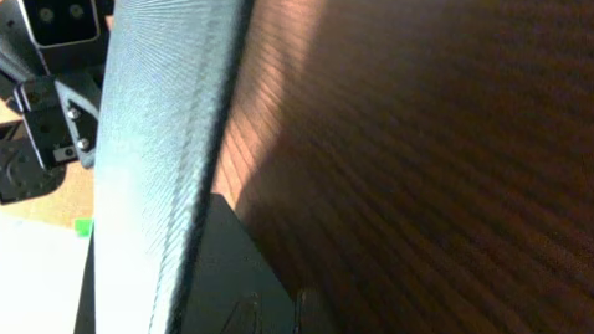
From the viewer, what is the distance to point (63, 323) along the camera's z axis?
109.7cm

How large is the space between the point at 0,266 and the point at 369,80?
45.50 inches

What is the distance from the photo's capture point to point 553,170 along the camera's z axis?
10.7 centimetres

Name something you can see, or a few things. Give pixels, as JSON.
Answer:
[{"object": "lid", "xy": [162, 140]}]

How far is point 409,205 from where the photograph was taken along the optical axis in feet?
0.475

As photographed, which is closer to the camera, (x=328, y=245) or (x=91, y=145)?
(x=328, y=245)

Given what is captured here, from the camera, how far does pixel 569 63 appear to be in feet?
0.362

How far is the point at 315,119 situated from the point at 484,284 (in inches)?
4.71

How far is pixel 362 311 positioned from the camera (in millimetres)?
152

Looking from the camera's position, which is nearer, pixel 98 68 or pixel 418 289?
pixel 418 289

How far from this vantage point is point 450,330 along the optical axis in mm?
121

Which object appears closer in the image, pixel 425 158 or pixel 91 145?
pixel 425 158

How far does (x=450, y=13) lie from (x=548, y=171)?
0.069 metres

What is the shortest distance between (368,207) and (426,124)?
39 millimetres

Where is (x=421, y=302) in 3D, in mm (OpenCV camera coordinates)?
(39, 43, 131)

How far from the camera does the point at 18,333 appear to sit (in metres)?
1.043

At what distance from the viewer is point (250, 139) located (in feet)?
0.910

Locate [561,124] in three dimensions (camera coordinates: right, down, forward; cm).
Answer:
(6.6, -1.1, 10.9)
